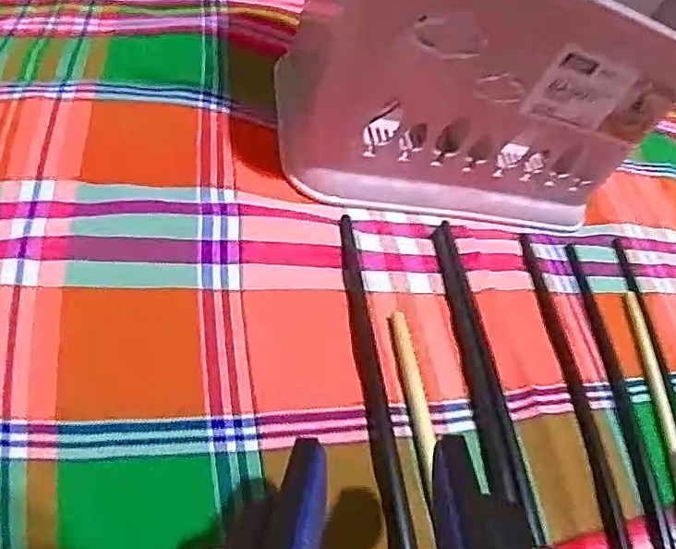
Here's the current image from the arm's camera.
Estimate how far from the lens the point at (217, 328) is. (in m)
0.164
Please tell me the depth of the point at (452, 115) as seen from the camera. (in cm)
18.9
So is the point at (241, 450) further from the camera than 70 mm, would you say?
Yes
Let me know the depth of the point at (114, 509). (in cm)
12.6
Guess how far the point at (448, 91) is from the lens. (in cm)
18.0
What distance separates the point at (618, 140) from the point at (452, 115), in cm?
7.6
